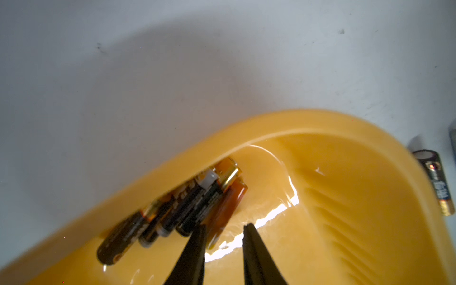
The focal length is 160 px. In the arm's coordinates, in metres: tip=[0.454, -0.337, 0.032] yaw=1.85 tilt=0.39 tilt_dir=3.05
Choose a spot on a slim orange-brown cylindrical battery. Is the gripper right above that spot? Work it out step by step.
Slim orange-brown cylindrical battery: at (233, 195)
Going straight down, the gripper lands at: (224, 223)
Gap right in the picture ≈ 0.006 m
Gap up in the picture ≈ 0.017 m
Picture right, in the arm's axes = (cos(yaw), sin(yaw)) = (cos(1.85), sin(1.85)) = (-0.276, 0.961)
Picture up, in the arm's axes = (-sin(yaw), cos(yaw)) = (-0.961, -0.276)
Move = gap right * picture right + gap up * picture up = 0.006 * (-0.276, 0.961) + 0.017 * (-0.961, -0.276) = (-0.018, 0.001) m
Target = tip + move = (0.454, -0.337) + (-0.018, 0.001) = (0.436, -0.336) m
Distance to move = sqrt((-0.018)^2 + 0.001^2) = 0.018 m
Lined up (within 0.02 m)? 0.018 < 0.02, so yes
